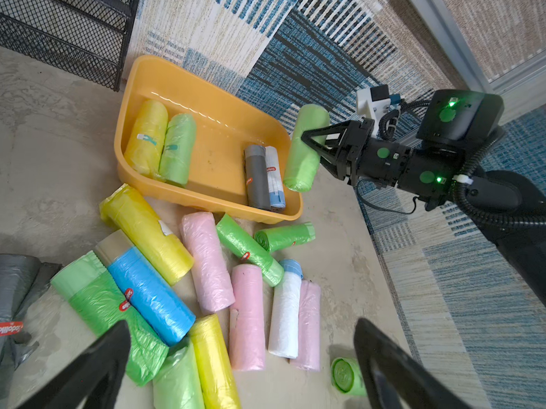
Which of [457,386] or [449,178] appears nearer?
[449,178]

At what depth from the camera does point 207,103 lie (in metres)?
0.46

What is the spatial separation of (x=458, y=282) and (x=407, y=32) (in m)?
0.56

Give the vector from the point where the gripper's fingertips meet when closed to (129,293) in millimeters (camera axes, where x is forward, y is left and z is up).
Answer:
(154, 155, -49)

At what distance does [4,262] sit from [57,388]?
0.23m

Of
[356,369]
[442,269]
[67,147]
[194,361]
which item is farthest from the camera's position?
[442,269]

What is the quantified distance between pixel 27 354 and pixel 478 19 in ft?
2.68

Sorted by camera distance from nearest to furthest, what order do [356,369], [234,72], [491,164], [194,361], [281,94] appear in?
[194,361], [356,369], [234,72], [281,94], [491,164]

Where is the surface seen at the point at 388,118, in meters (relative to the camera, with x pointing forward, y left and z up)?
(0.387, -0.179, 0.129)

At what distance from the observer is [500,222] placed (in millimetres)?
278

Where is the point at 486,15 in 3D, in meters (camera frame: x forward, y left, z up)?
(0.472, -0.390, 0.329)

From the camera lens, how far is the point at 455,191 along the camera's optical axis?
0.30 meters

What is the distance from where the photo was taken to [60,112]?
298mm

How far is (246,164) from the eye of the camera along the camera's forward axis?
0.49m

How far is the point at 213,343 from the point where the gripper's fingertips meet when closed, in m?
0.23

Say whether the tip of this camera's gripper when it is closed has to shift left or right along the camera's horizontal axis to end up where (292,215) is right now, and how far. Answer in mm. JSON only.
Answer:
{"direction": "right", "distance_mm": 46}

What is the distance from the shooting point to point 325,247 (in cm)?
58.8

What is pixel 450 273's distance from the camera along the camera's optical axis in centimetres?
66.3

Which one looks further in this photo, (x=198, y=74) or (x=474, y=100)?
(x=198, y=74)

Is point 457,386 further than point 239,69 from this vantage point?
Yes

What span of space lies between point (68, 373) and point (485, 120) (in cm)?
40.6

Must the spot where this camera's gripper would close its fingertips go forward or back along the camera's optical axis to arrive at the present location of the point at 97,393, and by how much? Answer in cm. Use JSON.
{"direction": "back", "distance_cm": 2.4}

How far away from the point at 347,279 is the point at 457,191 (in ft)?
1.16

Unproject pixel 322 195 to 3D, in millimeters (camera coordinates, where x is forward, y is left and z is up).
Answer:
(682, -136, 27)

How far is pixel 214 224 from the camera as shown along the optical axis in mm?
349

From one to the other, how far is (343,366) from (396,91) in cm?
58.6

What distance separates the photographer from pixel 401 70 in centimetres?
55.0
